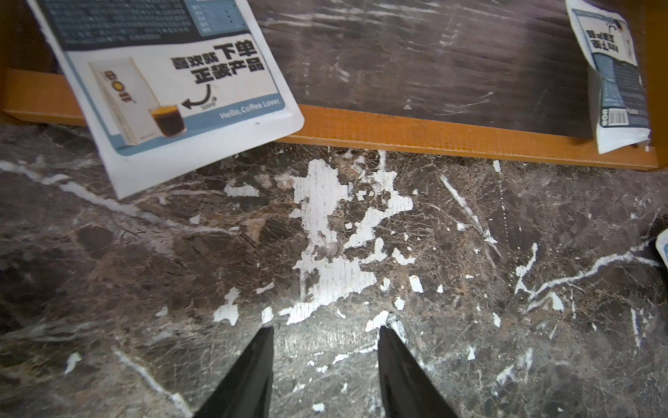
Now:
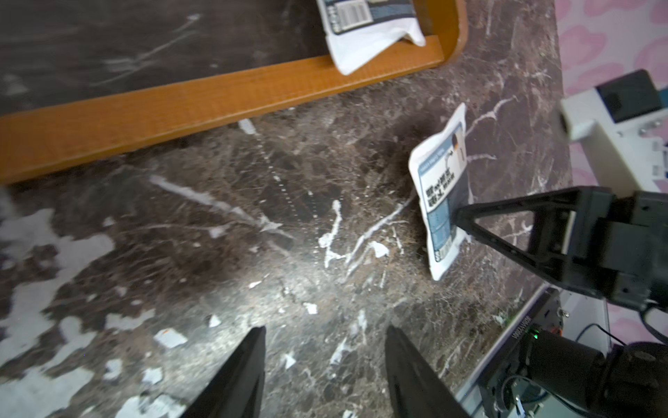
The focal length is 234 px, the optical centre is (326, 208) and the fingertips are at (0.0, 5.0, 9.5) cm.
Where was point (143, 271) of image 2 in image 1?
[419, 230]
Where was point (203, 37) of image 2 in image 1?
[491, 105]
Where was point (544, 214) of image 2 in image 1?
out of view
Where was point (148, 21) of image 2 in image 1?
[469, 89]
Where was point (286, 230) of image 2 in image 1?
[498, 248]
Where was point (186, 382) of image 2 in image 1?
[412, 322]
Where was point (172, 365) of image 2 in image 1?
[410, 303]
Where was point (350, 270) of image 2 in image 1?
[531, 306]
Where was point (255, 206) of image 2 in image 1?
[485, 221]
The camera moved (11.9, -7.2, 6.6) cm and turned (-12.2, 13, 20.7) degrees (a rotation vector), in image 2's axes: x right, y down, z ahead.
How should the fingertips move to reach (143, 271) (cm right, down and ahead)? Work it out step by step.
In image 1: (419, 230)
Lens distortion: small
Corrected for the turn = (419, 230) rotated by (12.2, -13, -20.7) degrees = (356, 157)
Disparity in x = 356 - 143 = 213 px
Pixels from centre = 356 - 326 = 30 px
Depth = (focal length * move right - pixels from centre * move ahead) / disparity = (234 * 11.9 - 30 * 6.6) / 213 = (2784.6 - 198) / 213 = 2586.6 / 213 = 12.1 cm
Right of the camera ~ -9.4 cm
Down from the camera ~ 3.0 cm
From the fingertips = (right, down, depth) - fingertips = (-9.4, 3.0, 12.1) - (0.0, 5.0, 9.5) = (-9.4, -2.0, 2.6) cm
Between the fingers? no
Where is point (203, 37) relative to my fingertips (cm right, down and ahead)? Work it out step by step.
In image 1: (491, 105)
Lens distortion: small
Corrected for the turn = (491, 105) rotated by (12.2, -13, -20.7) degrees = (385, 8)
Disparity in x = 385 - 203 = 182 px
Pixels from centre = 385 - 326 = 59 px
Depth = (focal length * move right - pixels from centre * move ahead) / disparity = (234 * 11.9 - 59 * 6.6) / 182 = (2784.6 - 389.4) / 182 = 2395.2 / 182 = 13.2 cm
Right of the camera ~ -7.0 cm
Down from the camera ~ -9.1 cm
From the fingertips = (right, down, depth) - fingertips = (-7.0, -9.1, 13.2) - (0.0, 5.0, 9.5) = (-7.0, -14.1, 3.7) cm
Between the fingers? no
